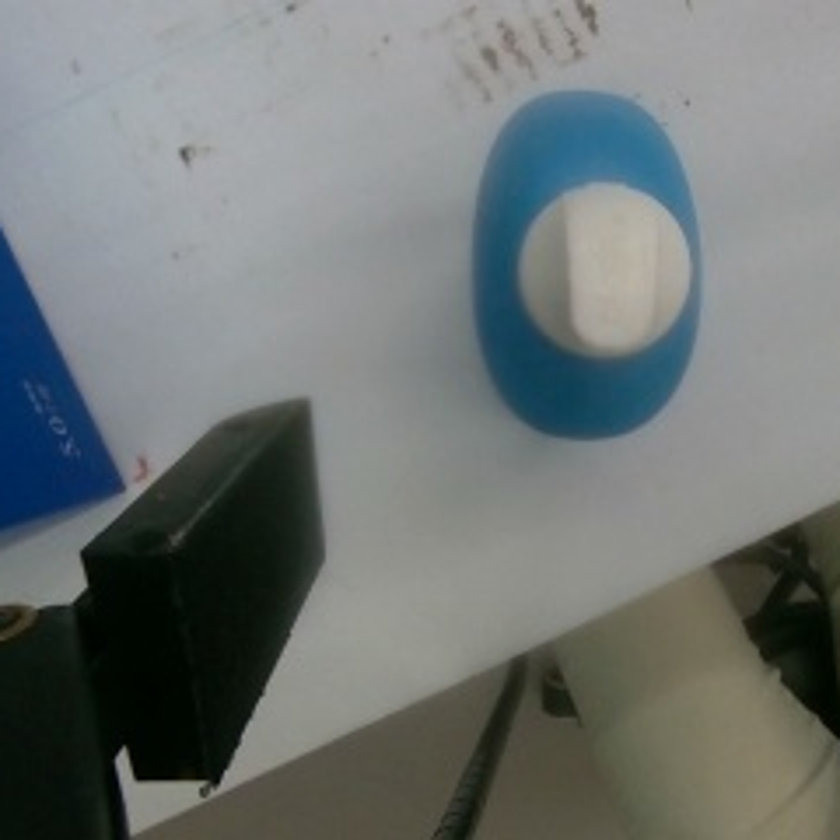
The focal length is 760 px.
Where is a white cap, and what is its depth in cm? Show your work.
Location: (603, 253)
Edge pixels: (545, 210), (666, 332)
Span in pixels = √((666 − 545)² + (332 − 210)²) = 172 px
True span ≈ 3.3 cm
Distance from the camera = focal length × true span / span in pixels = 760 × 3.3 / 172 = 14.6 cm
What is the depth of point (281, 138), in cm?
32.1
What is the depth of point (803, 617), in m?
0.585
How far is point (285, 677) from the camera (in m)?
0.335
